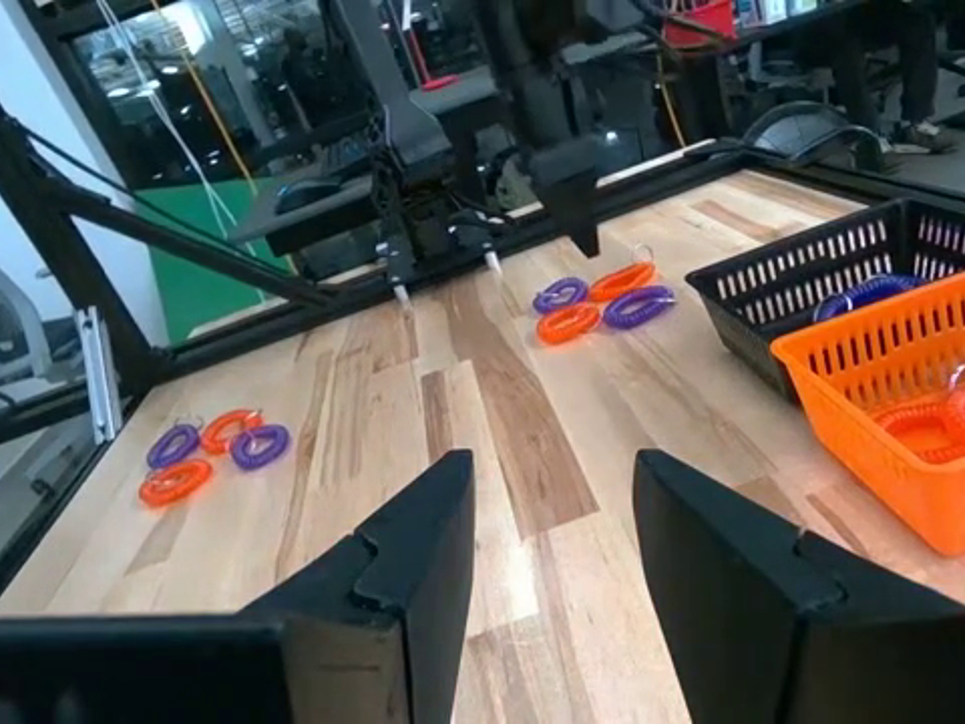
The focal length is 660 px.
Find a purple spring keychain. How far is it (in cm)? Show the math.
Location: (640, 304)
Edge pixels: (605, 323), (670, 290)
Span in the image = √((670 − 605)² + (323 − 290)²) = 73 px
True span ≈ 6.0 cm
Distance = focal length × true span ÷ span in the image = 660 × 6.0 ÷ 73 = 54.2 cm
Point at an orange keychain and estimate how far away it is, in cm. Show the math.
Location: (573, 320)
Edge pixels: (537, 334), (598, 313)
Span in the image = √((598 − 537)² + (334 − 313)²) = 65 px
True span ≈ 5.1 cm
Distance = focal length × true span ÷ span in the image = 660 × 5.1 ÷ 65 = 51.8 cm
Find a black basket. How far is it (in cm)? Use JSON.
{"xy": [764, 288], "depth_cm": 41.8}
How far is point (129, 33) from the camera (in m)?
3.313
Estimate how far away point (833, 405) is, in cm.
26.9
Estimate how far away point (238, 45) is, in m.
3.414
